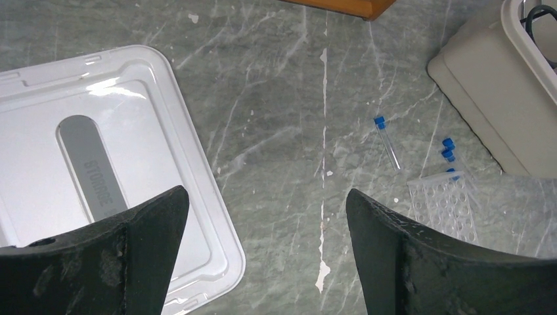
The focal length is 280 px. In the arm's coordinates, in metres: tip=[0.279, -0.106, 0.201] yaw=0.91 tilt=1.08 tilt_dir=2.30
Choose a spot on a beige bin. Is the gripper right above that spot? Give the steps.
Beige bin: pixel (492, 72)
Spot straight below the gripper: (218, 199)
Error right in the image: about 0.332 m
Error up in the image: about 0.169 m
Image right, in the arm's axes = (cos(yaw), sin(yaw)) = (cos(0.91), sin(0.91)) = (0.614, 0.790)
Image up, in the arm's axes = (-sin(yaw), cos(yaw)) = (-0.790, 0.614)
Move = error right * image right + error up * image up = 0.332 * (0.614, 0.790) + 0.169 * (-0.790, 0.614) = (0.070, 0.366) m
Target = tip + move = (0.279, -0.106) + (0.070, 0.366) = (0.349, 0.260) m
Distance to move = sqrt(0.070^2 + 0.366^2) = 0.373 m
Lined up (within 0.02 m)? 0.373 >= 0.02, so no
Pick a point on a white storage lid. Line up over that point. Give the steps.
White storage lid: pixel (113, 86)
Spot straight below the gripper: (218, 199)
Error right in the image: about -0.117 m
Error up in the image: about 0.115 m
Image right, in the arm's axes = (cos(yaw), sin(yaw)) = (cos(0.91), sin(0.91)) = (0.614, 0.790)
Image up, in the arm's axes = (-sin(yaw), cos(yaw)) = (-0.790, 0.614)
Move = error right * image right + error up * image up = -0.117 * (0.614, 0.790) + 0.115 * (-0.790, 0.614) = (-0.163, -0.022) m
Target = tip + move = (0.279, -0.106) + (-0.163, -0.022) = (0.116, -0.128) m
Distance to move = sqrt((-0.163)^2 + (-0.022)^2) = 0.164 m
Lined up before the move (within 0.02 m)? 0.164 >= 0.02, so no
